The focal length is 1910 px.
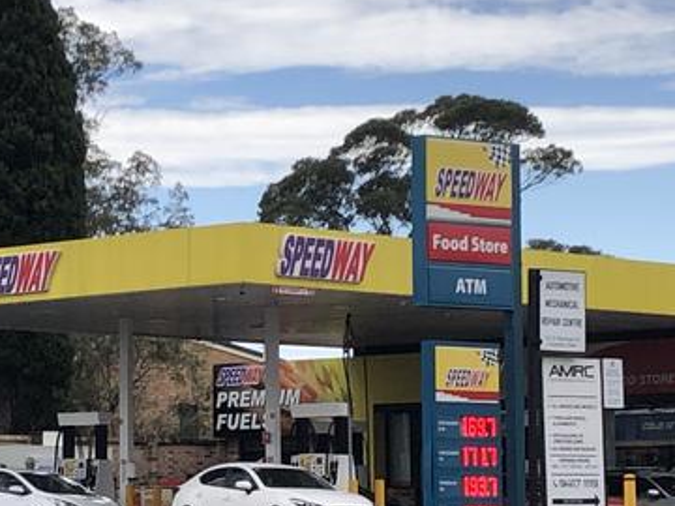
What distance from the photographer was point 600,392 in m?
29.5

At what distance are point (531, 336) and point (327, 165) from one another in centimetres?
3739

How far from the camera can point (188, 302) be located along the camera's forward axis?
117ft

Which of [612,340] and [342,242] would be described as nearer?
[342,242]

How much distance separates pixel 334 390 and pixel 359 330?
7.18 m

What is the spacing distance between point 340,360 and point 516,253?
68.7 ft

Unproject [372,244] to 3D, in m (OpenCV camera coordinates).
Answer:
(0.60, -0.15, 33.26)

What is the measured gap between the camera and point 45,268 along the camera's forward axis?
34.1 meters

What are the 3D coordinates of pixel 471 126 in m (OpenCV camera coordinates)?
(4.47, -4.22, 64.27)

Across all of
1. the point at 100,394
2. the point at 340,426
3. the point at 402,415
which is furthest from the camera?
the point at 100,394

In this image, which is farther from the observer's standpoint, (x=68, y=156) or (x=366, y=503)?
(x=68, y=156)

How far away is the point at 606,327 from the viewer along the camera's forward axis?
139 feet

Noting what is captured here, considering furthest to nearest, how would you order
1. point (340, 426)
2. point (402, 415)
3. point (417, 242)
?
point (402, 415), point (340, 426), point (417, 242)

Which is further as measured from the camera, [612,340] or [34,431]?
[34,431]

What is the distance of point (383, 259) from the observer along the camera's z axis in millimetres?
33607

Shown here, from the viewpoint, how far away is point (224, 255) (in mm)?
31202

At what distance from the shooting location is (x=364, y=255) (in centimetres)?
3316

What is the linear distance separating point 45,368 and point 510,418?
2557 cm

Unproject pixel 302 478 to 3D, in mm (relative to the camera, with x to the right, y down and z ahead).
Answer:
(-566, 3694, 31256)

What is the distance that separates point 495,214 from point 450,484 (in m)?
4.17

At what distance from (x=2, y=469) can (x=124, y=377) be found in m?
4.91

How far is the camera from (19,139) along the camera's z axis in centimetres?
5384

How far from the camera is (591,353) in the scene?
143 ft
